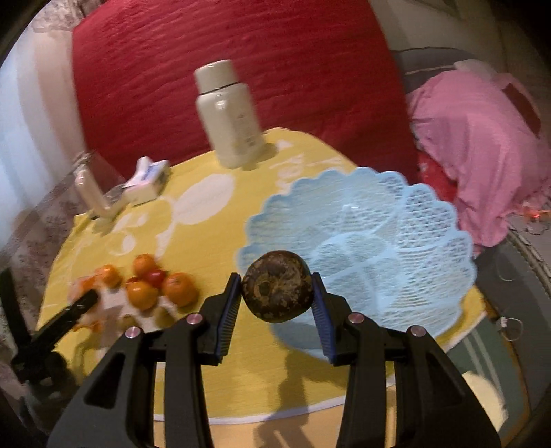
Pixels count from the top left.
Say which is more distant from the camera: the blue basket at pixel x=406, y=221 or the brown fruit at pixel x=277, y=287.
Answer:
The blue basket
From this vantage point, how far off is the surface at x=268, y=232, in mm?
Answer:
223 mm
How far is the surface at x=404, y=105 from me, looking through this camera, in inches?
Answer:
33.8 in
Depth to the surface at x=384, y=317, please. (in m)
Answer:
0.157 m
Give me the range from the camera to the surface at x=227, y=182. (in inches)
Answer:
16.1 in
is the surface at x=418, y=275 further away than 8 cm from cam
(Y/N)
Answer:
Y
